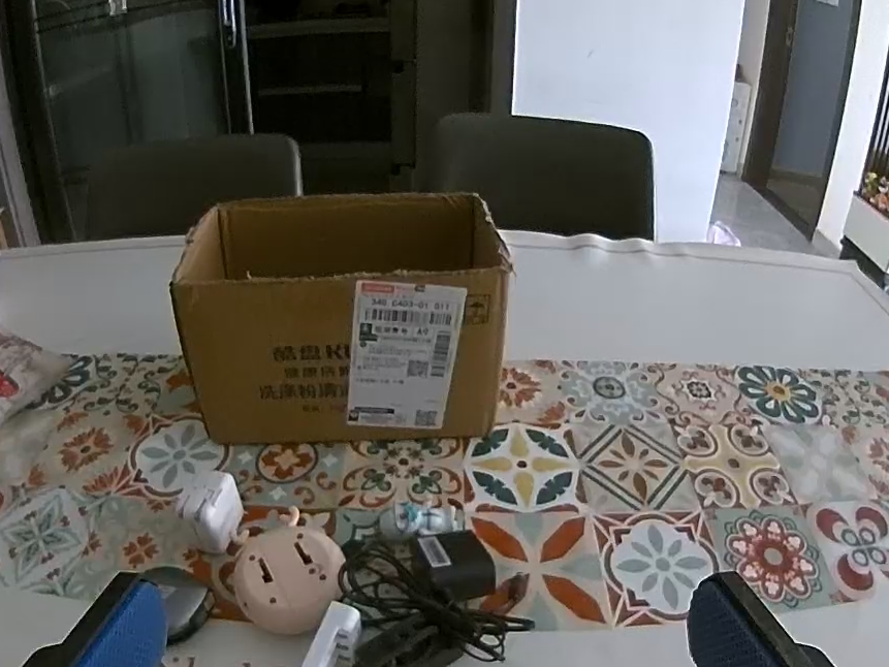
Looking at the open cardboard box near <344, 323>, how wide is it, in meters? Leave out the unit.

0.238

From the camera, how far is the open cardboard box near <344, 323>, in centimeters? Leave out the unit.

44.0

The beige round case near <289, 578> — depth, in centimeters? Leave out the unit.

36.7

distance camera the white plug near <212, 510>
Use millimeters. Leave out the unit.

398

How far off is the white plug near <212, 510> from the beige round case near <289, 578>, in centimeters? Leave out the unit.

7.4

